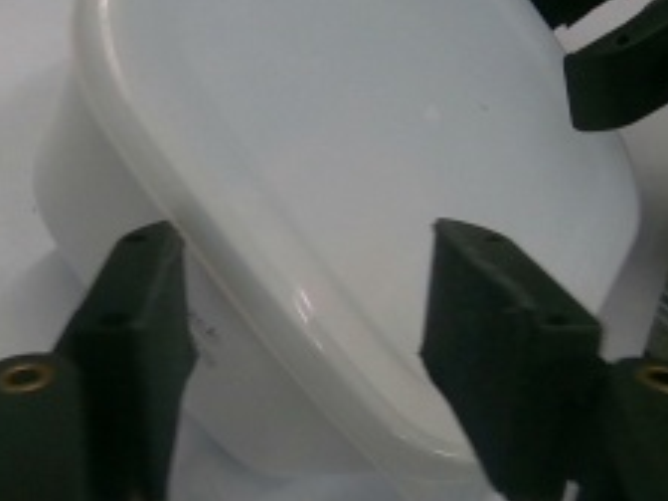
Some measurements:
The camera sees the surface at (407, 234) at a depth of 14.7 cm.
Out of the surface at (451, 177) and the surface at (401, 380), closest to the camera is the surface at (401, 380).
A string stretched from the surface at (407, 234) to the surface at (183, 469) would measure 7.5 cm.
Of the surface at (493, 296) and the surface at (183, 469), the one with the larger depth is the surface at (183, 469).
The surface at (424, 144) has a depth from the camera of 16.8 cm.
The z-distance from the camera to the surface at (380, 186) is 15.0 cm.
